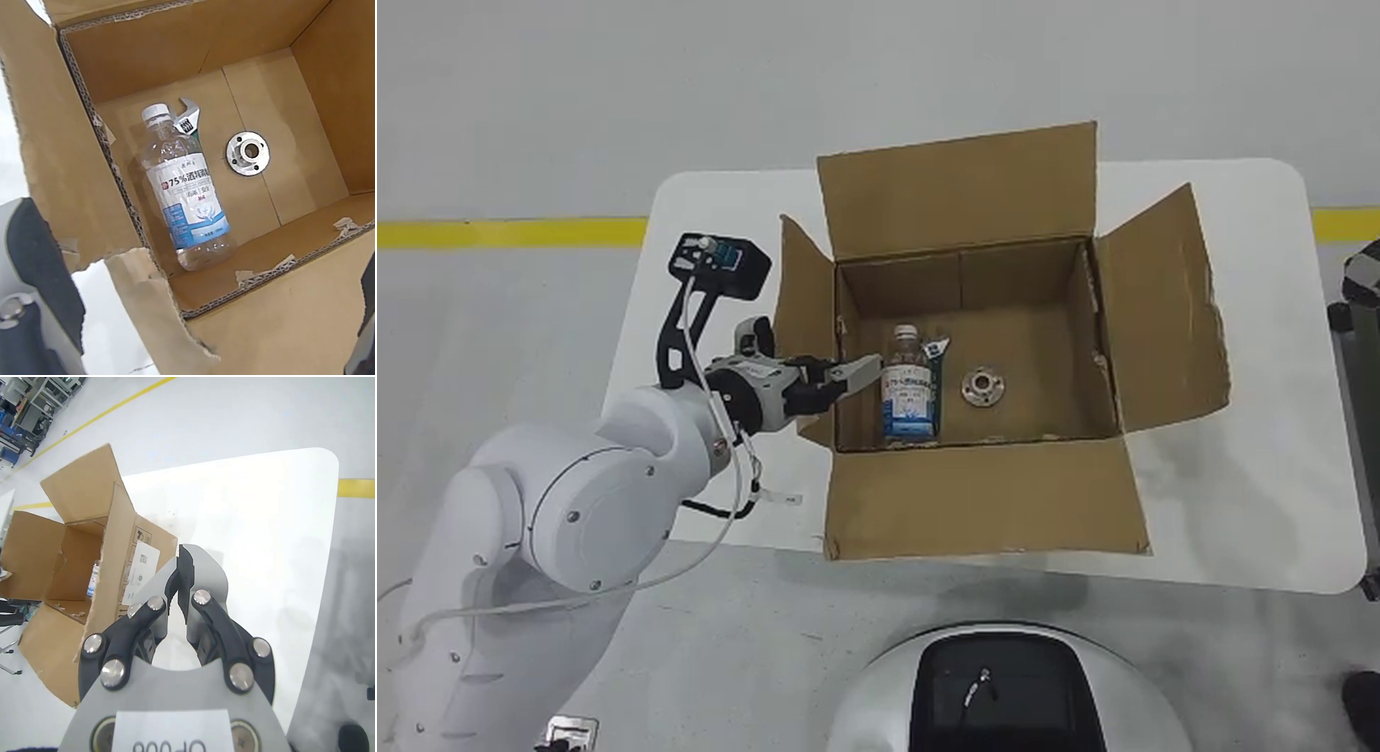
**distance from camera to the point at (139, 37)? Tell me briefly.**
29.9 cm, roughly.

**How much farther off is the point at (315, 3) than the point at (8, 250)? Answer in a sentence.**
The gap is 26.9 cm.

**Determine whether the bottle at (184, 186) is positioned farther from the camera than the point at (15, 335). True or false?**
true

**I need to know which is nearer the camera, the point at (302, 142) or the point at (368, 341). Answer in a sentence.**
That's the point at (368, 341).

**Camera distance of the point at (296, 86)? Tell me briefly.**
46.3 cm, roughly.

